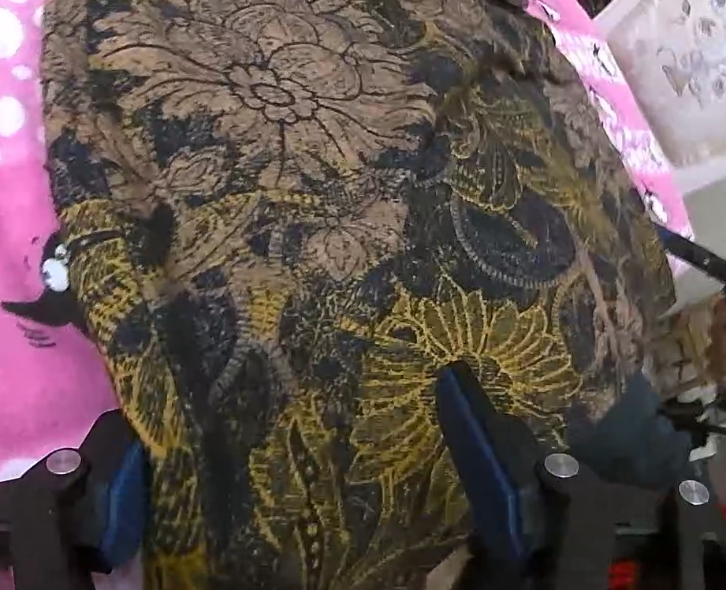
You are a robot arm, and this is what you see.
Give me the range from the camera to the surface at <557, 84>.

Approx. 36.8 centimeters.

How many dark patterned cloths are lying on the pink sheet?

There is one dark patterned cloth.

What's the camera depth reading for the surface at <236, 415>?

Approx. 11.5 centimeters.

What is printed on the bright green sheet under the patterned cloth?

The sheet is pink, with white dots and cartoon-like prints.

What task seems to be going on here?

Probably handling or folding a garment.

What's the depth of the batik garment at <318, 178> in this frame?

Approx. 15.6 centimeters.

